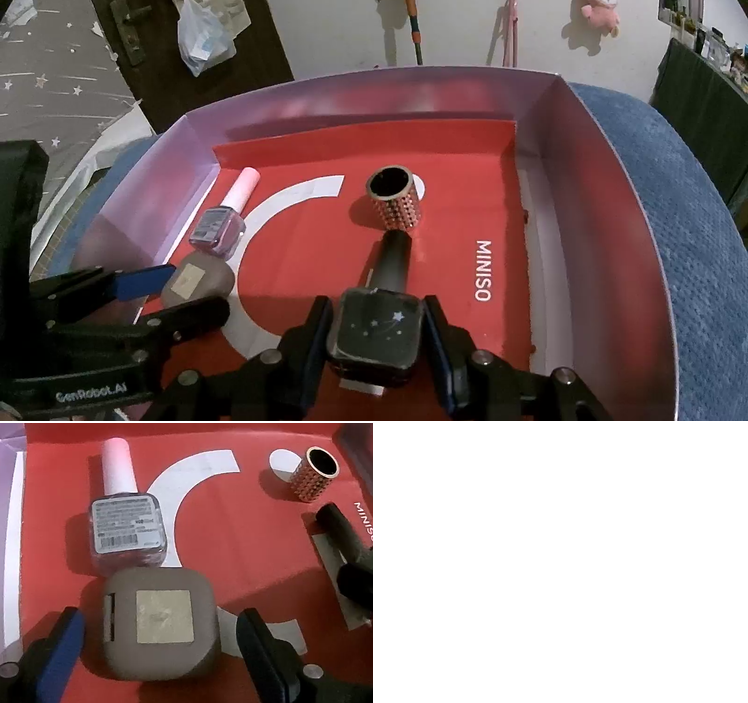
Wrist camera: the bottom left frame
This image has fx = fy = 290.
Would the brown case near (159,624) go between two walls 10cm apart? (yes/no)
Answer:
Yes.
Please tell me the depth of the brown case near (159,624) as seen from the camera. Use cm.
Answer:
Approximately 11cm.
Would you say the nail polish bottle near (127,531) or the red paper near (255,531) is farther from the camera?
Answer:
It would be the red paper.
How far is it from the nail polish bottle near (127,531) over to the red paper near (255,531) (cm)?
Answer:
Just about 8cm.
